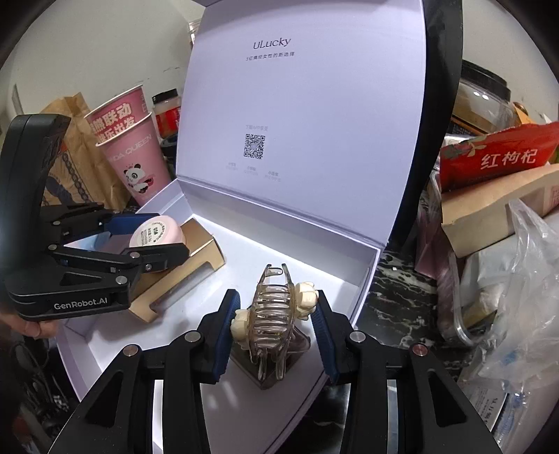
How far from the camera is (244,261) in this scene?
20.5cm

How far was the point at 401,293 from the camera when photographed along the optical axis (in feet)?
0.54

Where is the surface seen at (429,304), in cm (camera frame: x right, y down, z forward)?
(14.1, 6.0, 15.2)

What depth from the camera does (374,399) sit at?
0.04m

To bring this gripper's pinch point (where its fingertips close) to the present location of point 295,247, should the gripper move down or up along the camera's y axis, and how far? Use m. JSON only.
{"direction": "up", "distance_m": 0.029}

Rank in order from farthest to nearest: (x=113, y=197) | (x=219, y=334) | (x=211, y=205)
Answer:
(x=113, y=197) > (x=211, y=205) > (x=219, y=334)

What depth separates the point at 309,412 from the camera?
11.6 cm

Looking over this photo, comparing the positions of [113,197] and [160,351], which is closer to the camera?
[160,351]

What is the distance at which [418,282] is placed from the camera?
169mm

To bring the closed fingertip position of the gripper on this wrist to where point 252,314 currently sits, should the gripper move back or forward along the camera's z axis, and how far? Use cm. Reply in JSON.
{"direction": "back", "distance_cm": 3.4}

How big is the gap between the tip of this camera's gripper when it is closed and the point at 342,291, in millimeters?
70

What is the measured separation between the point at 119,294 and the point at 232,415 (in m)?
0.12

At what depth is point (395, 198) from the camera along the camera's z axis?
0.377ft

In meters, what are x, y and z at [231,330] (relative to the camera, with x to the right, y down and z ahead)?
(-0.021, 0.044, 0.093)

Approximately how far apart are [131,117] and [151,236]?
0.15 m

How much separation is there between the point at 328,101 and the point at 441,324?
0.621 ft

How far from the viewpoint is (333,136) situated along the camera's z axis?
0.12 meters

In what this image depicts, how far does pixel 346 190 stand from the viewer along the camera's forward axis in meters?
0.13

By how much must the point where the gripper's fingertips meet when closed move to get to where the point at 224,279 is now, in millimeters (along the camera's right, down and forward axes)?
(-49, 2, 66)

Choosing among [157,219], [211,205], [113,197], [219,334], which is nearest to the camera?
[219,334]

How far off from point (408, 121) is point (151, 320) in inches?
9.94

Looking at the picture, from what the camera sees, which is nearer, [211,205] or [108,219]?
[108,219]

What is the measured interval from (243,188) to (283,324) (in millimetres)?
120

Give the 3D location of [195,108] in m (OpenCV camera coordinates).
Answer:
(-0.081, -0.130, 0.177)

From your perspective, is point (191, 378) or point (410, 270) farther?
point (410, 270)

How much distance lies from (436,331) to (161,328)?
246 millimetres

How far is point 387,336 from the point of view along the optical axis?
0.473 ft
